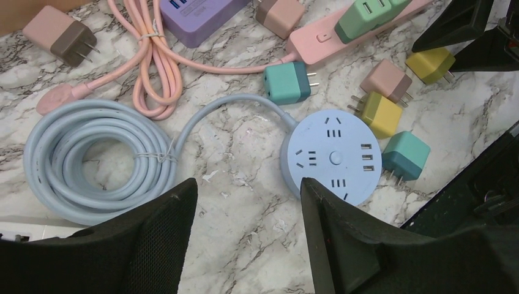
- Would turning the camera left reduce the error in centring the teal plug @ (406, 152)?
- no
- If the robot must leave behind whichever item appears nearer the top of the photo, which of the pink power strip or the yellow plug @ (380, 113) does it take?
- the yellow plug
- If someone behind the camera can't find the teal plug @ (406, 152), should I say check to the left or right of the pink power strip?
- right
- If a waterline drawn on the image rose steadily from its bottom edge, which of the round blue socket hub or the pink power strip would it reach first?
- the round blue socket hub
